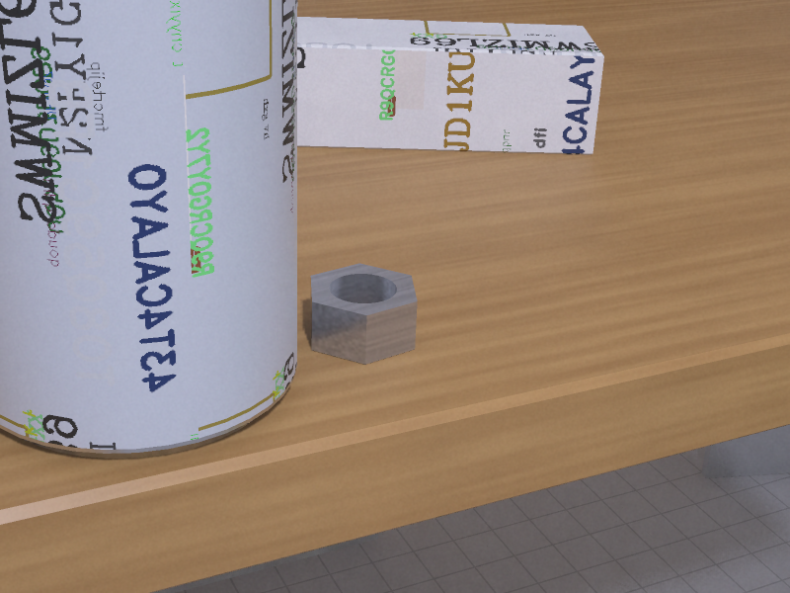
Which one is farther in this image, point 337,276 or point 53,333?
point 337,276

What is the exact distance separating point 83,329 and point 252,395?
0.041 m

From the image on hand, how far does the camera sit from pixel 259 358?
251mm

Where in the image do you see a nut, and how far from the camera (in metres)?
[362,322], 0.282 metres

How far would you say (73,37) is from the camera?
0.204 meters

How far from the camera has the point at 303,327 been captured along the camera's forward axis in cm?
30.4

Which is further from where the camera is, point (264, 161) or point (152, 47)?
point (264, 161)

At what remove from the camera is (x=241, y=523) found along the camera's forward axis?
0.256 metres

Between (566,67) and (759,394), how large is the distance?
153 millimetres

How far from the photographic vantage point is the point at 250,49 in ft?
0.725

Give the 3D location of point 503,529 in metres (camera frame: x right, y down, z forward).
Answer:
(0.143, 0.308, 1.568)

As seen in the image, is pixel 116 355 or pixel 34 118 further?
pixel 116 355

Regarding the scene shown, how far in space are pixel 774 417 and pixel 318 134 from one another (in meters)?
0.190

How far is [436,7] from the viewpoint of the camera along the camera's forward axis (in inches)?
25.15

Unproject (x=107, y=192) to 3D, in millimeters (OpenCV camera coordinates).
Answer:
(-53, -19, 218)

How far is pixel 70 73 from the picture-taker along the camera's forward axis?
0.680ft

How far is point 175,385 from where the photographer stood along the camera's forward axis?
0.784 ft

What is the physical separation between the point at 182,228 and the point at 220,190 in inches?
0.41
